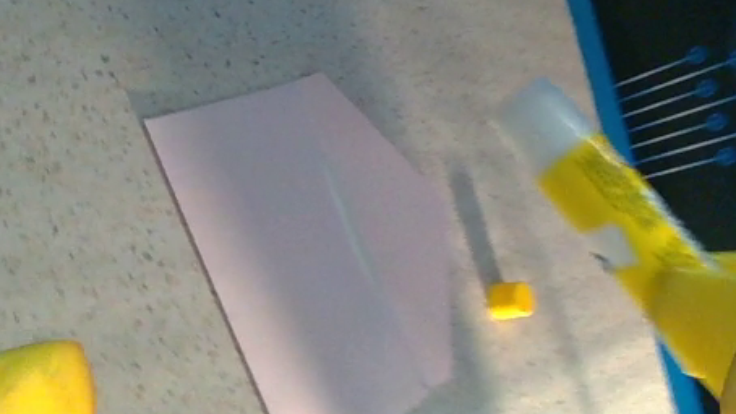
the small yellow cap from gripper fingertips (meters) = 0.386
fingertips to the pink envelope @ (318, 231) along approach axis (meters) = 0.255
L/R of the pink envelope w.r.t. gripper = left
axial distance tip to the glue stick (meters) = 0.087
